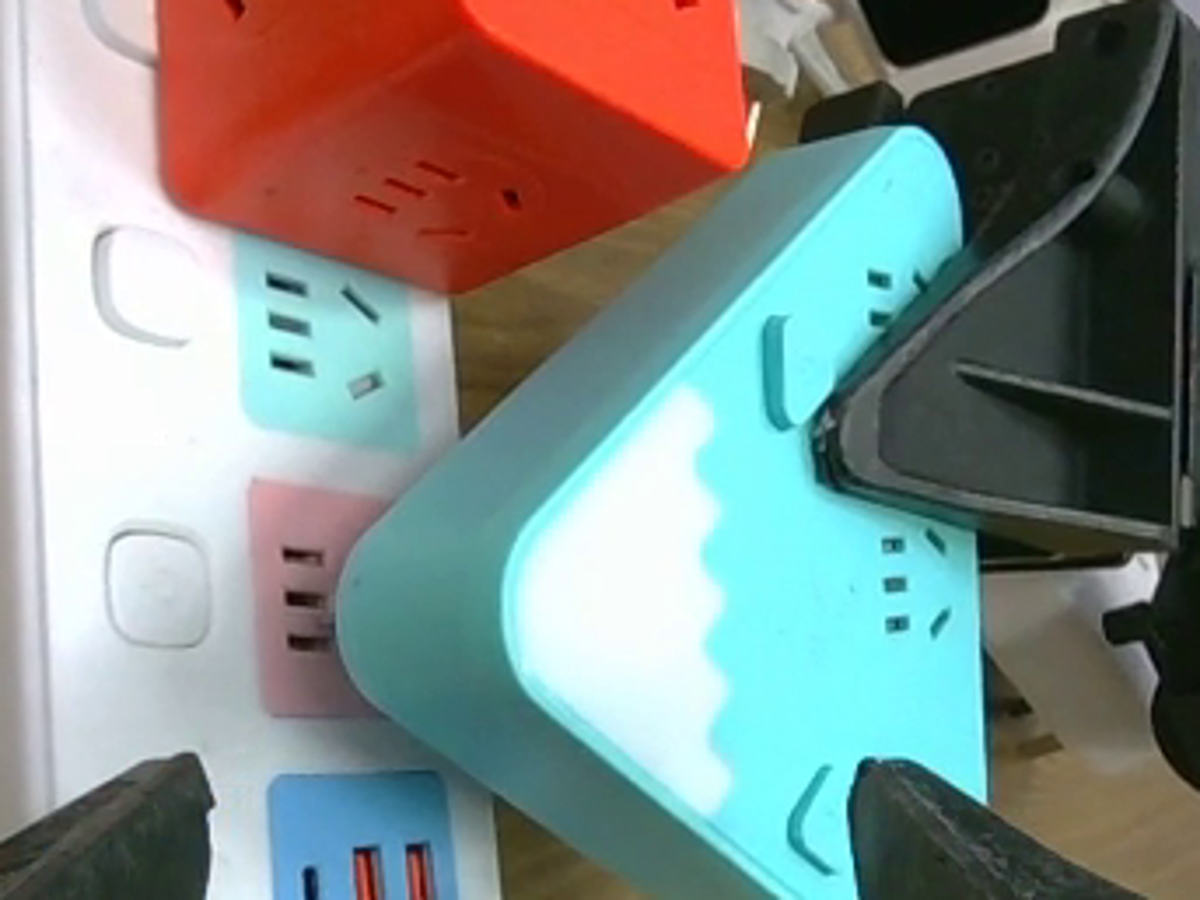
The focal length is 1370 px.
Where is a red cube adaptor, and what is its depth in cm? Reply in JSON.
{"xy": [446, 8], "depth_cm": 15.4}
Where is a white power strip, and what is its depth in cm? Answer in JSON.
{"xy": [180, 404], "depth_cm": 18.6}
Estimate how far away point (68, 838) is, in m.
0.12
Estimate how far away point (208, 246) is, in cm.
19.4
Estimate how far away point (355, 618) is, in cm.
17.7
